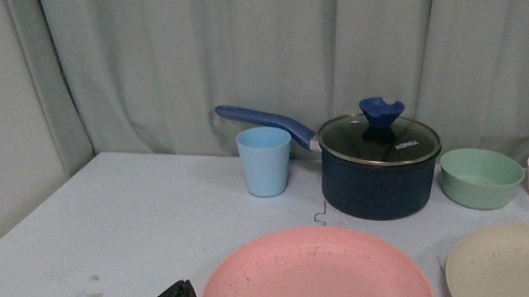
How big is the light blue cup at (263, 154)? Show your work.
Actual span ≈ 10.2 cm
Edge pixels: (263, 127), (263, 196)
Span in the image = 196 − 127 = 69 px
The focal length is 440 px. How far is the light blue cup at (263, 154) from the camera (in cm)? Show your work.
Distance = focal length × actual span ÷ span in the image = 440 × 10.2 ÷ 69 = 65.0 cm
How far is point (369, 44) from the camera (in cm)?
60.4
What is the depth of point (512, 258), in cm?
51.2
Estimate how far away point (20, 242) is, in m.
0.535
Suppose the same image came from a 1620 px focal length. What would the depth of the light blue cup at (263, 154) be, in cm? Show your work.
Distance = focal length × actual span ÷ span in the image = 1620 × 10.2 ÷ 69 = 239.5 cm
